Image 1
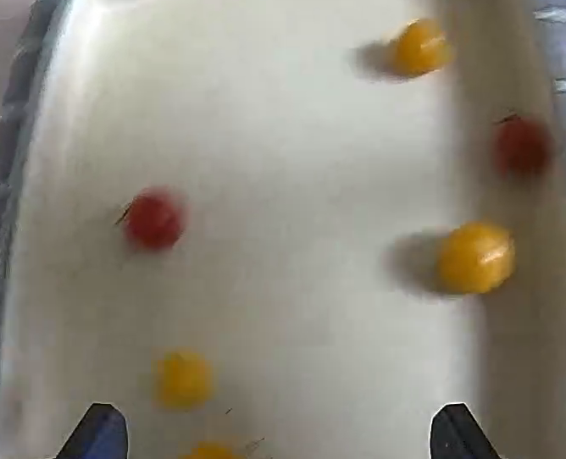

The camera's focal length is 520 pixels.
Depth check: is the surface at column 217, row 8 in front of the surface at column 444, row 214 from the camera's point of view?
No.
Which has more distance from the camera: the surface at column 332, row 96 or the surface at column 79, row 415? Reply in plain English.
Of the surface at column 79, row 415 and the surface at column 332, row 96, the one farther from the camera is the surface at column 332, row 96.
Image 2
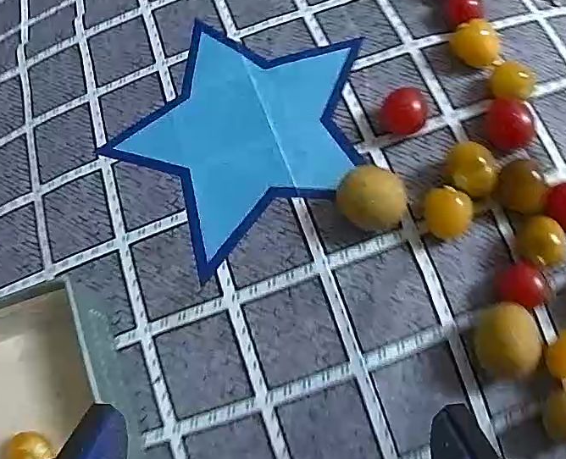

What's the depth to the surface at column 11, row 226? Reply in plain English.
From the viewpoint of this photo, the surface at column 11, row 226 is 0.228 m away.
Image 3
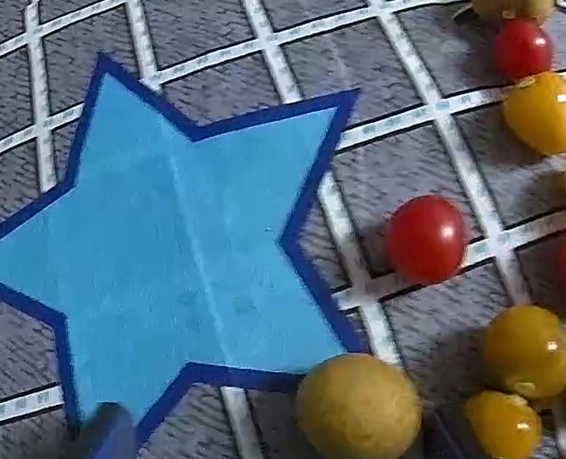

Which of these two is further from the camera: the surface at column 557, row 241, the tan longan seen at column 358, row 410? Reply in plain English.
As for the surface at column 557, row 241 and the tan longan seen at column 358, row 410, the farther away is the surface at column 557, row 241.
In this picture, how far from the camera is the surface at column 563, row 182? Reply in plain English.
In this image, the depth of the surface at column 563, row 182 is roughly 0.132 m.
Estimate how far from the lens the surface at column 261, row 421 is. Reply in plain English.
The camera sees the surface at column 261, row 421 at a depth of 0.118 m.
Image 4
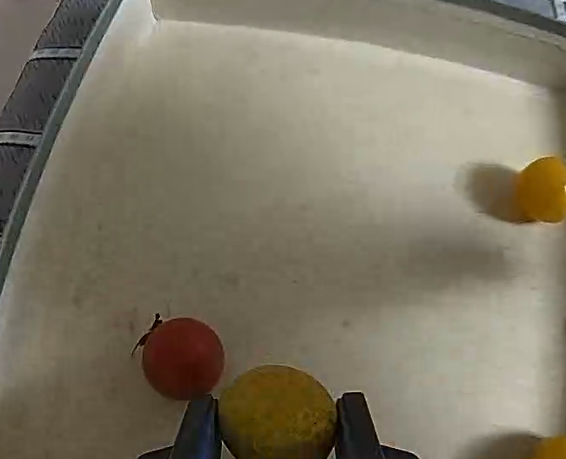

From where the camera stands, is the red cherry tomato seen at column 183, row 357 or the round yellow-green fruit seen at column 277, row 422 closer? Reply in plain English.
Comparing the red cherry tomato seen at column 183, row 357 with the round yellow-green fruit seen at column 277, row 422, the nearer to the camera is the round yellow-green fruit.
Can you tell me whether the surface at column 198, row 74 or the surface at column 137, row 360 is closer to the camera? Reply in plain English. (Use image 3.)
Checking the surface at column 198, row 74 against the surface at column 137, row 360, the one with less depth is the surface at column 137, row 360.
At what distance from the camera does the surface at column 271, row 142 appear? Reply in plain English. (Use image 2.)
The camera is separated from the surface at column 271, row 142 by 0.224 m.
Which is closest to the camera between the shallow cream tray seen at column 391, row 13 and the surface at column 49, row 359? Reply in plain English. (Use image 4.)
Looking at the shallow cream tray seen at column 391, row 13 and the surface at column 49, row 359, what sits nearer the lens is the surface at column 49, row 359.
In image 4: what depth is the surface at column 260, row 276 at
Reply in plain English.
The surface at column 260, row 276 has a depth from the camera of 0.155 m.
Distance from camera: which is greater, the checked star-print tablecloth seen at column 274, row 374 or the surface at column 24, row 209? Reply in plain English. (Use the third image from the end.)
Of the checked star-print tablecloth seen at column 274, row 374 and the surface at column 24, row 209, the one farther from the camera is the surface at column 24, row 209.
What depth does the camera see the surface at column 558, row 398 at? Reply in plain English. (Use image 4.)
Relative to the camera, the surface at column 558, row 398 sits at a depth of 0.141 m.
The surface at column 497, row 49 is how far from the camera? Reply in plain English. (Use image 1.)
The distance between the lens and the surface at column 497, row 49 is 0.208 m.
